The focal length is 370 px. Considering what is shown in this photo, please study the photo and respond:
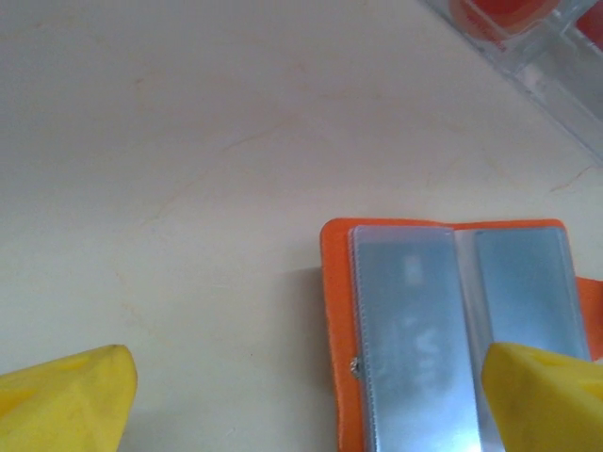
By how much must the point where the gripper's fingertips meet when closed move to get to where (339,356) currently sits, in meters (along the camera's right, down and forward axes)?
(0.011, 0.010, 0.034)

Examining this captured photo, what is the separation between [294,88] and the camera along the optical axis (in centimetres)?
17.0

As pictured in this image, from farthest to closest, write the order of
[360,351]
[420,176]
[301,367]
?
[420,176]
[301,367]
[360,351]

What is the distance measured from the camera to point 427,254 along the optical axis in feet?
0.464

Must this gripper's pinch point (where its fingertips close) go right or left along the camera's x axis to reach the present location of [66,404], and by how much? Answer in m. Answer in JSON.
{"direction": "left", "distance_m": 0.047}

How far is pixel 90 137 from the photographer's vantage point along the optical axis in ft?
0.472

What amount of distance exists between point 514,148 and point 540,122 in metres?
0.026

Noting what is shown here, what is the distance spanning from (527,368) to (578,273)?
0.152 m

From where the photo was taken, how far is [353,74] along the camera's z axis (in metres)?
0.179

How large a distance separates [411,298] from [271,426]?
0.072m

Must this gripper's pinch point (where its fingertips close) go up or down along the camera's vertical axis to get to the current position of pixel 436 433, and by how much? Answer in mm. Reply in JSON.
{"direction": "down", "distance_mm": 37}

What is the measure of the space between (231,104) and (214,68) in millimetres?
18

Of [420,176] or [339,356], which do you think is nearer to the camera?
[339,356]

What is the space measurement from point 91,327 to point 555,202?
0.226 meters

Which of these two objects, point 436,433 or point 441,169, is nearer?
point 436,433

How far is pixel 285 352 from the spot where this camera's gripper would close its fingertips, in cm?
5.7

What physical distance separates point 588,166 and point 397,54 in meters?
0.127

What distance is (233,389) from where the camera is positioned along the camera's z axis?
0.460 feet

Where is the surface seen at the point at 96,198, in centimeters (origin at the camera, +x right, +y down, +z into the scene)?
(-7.8, -1.0, 14.0)

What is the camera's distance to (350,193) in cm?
16.7

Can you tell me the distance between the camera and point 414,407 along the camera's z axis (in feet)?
0.414

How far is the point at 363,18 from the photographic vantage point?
0.612 feet

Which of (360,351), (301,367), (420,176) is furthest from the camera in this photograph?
(420,176)

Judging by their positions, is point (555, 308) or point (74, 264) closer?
point (74, 264)

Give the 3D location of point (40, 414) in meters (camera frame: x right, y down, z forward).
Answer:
(-0.045, 0.033, 0.063)

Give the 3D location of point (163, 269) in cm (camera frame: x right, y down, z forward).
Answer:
(-5.3, 1.7, 14.2)

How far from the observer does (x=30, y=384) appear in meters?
0.072
